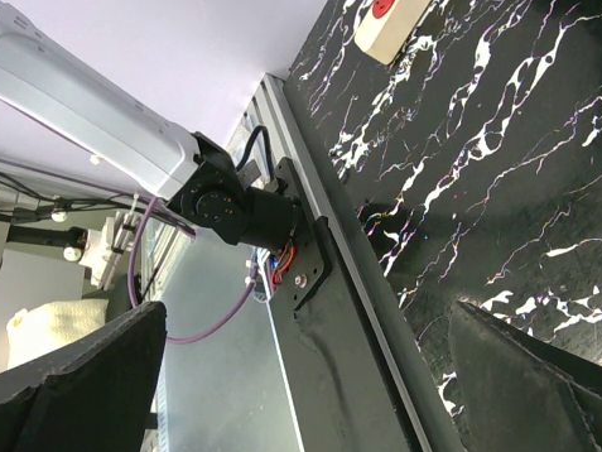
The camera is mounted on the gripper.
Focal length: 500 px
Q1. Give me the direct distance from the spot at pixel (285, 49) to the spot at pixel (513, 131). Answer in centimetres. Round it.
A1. 49 cm or so.

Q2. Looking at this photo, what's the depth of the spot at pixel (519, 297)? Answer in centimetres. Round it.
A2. 30 cm from the camera.

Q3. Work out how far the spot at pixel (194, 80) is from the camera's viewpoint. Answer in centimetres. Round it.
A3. Maybe 76 cm.

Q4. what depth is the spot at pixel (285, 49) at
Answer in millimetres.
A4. Around 753 mm.

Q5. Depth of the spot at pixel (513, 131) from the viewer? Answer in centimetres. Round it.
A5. 34 cm from the camera.

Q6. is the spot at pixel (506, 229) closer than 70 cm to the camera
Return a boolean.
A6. True

